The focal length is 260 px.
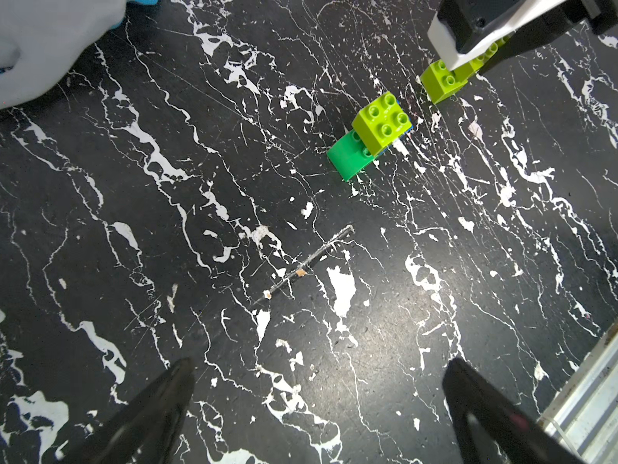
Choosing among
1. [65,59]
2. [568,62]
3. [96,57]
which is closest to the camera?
[65,59]

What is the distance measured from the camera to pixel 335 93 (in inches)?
9.89

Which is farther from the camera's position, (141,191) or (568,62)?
(568,62)

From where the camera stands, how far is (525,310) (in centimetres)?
25.7

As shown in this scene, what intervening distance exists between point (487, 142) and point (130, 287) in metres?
0.362

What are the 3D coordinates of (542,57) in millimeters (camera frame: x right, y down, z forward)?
(277, -194, 290)

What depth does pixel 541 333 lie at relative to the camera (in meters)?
0.257

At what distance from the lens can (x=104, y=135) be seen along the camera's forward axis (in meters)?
0.220

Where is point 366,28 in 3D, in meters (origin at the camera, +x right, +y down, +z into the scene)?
(0.060, -0.196, 0.262)

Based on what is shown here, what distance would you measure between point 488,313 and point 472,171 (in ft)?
0.450

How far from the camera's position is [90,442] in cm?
6.3

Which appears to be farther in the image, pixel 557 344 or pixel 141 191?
pixel 557 344

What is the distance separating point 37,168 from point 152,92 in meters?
0.103

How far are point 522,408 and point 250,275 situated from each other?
0.955 feet

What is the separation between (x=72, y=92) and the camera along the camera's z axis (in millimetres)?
220

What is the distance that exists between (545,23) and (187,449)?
37.7 centimetres

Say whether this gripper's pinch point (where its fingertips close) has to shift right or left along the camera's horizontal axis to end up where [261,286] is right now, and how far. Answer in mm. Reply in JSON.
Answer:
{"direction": "left", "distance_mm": 45}

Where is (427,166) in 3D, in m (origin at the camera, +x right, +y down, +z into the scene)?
(0.121, -0.062, 0.257)

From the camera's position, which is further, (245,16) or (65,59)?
(245,16)

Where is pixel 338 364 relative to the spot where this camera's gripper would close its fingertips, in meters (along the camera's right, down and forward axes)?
(0.021, 0.060, 0.132)

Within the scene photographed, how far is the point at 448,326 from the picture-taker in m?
0.244

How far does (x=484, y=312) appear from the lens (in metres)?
0.251

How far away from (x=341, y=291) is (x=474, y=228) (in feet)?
0.501

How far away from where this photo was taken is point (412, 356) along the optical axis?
0.237 m

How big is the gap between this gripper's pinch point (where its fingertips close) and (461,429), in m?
0.049

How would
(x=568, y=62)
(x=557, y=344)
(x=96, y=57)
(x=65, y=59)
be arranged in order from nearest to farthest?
1. (x=65, y=59)
2. (x=96, y=57)
3. (x=557, y=344)
4. (x=568, y=62)

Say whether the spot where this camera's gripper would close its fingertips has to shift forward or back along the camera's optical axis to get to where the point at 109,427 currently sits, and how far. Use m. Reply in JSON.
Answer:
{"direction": "back", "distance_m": 0.029}
